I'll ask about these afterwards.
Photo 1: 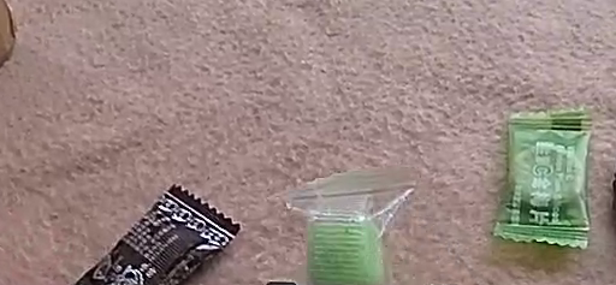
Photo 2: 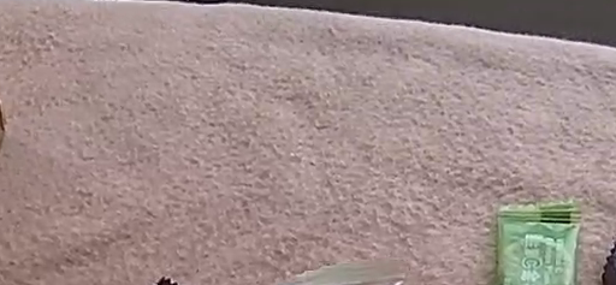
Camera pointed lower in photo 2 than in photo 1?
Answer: no
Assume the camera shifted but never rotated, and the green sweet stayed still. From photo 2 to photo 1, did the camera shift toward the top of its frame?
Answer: no
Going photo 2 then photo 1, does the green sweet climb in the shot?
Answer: yes
